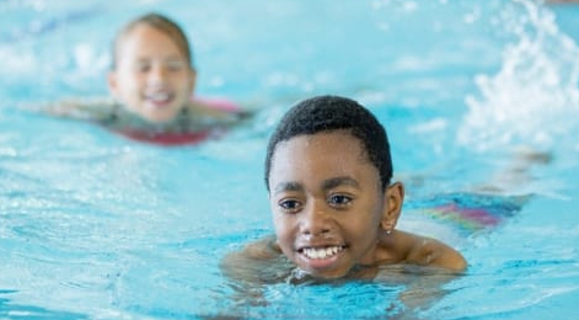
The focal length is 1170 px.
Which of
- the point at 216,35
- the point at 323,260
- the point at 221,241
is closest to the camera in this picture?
the point at 323,260

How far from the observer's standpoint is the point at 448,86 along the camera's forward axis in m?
6.38

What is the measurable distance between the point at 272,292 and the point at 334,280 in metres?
0.19

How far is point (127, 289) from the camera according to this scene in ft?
11.5

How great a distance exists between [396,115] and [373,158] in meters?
2.59

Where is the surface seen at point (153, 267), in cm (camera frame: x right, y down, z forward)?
(-43, 34, 369)

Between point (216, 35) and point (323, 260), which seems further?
point (216, 35)

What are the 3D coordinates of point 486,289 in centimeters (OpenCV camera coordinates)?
(59, 39, 348)

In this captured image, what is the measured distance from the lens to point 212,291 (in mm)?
3455

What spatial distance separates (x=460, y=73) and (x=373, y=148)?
11.4ft

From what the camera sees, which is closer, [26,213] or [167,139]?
[26,213]

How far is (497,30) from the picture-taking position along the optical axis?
7328 mm

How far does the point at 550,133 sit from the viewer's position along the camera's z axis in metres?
5.51

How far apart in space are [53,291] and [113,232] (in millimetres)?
594

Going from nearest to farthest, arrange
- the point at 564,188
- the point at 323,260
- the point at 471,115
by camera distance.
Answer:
the point at 323,260
the point at 564,188
the point at 471,115

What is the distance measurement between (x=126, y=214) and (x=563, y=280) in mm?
1632

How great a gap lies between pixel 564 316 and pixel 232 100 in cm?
316

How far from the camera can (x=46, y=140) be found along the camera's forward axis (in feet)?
17.4

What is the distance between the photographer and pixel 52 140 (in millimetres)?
5306

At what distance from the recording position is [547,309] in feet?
11.0

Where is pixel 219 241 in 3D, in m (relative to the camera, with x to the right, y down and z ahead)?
(-0.24, 0.28, 3.96)

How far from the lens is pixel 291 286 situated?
11.3 feet

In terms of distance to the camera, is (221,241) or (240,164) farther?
(240,164)
